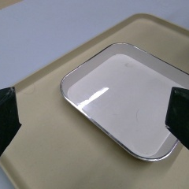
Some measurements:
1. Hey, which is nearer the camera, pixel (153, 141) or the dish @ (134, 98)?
pixel (153, 141)
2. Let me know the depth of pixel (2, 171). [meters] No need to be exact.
about 0.17 m
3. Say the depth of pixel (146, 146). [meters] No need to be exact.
about 0.20 m
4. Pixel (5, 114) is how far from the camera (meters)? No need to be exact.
about 0.08 m
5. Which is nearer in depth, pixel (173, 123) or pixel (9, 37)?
pixel (173, 123)
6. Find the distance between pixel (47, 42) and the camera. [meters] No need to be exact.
about 0.30 m
